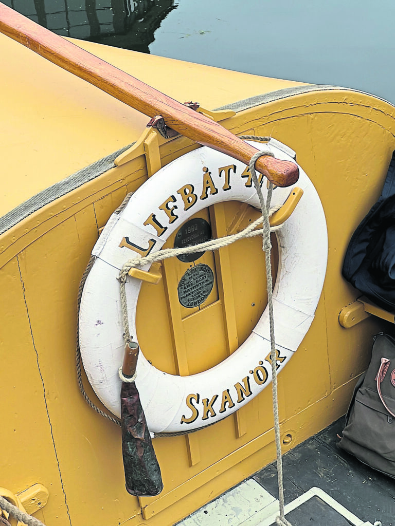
### Is the life preserver ring at (150, 235)'s width bigger than 0.4 m? Yes or no?
yes

